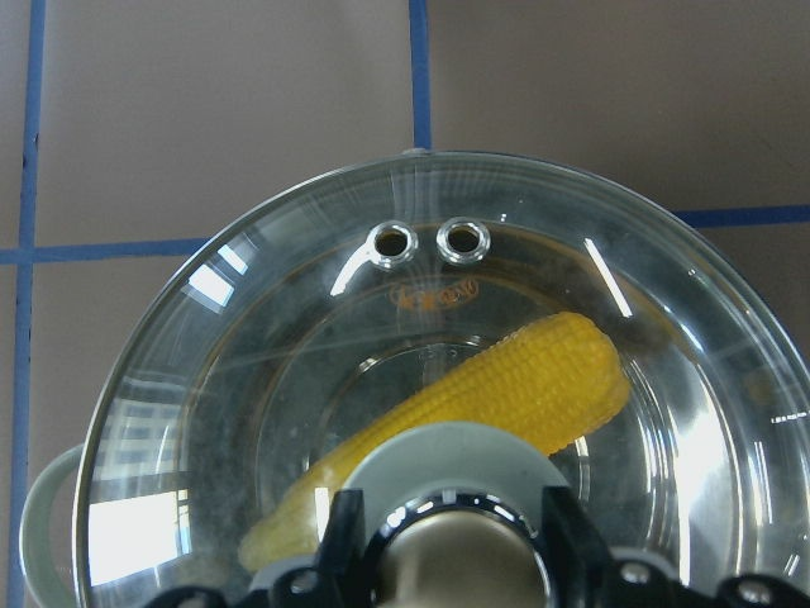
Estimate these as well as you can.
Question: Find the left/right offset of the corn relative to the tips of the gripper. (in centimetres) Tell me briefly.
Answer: 4.4 centimeters to the right.

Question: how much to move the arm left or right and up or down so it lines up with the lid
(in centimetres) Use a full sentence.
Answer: Move the gripper 2.3 centimeters to the left and 6.4 centimeters up.

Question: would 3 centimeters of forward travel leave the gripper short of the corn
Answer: yes

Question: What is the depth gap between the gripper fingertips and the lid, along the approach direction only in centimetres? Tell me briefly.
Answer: Around 9.7 centimeters to go.

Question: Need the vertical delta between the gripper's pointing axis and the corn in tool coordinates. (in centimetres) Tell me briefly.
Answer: Nudge it 2.1 centimeters up.

